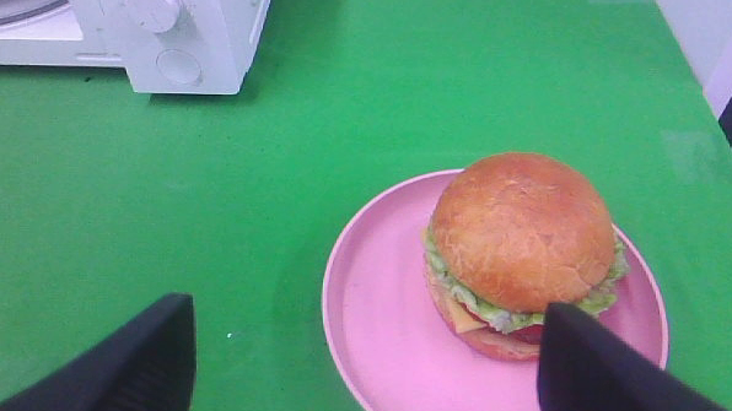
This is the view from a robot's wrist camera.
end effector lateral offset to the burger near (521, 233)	right 7.5 cm
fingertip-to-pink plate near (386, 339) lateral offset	right 1.1 cm
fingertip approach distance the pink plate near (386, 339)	20.1 cm
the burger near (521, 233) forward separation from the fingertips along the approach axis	17.0 cm
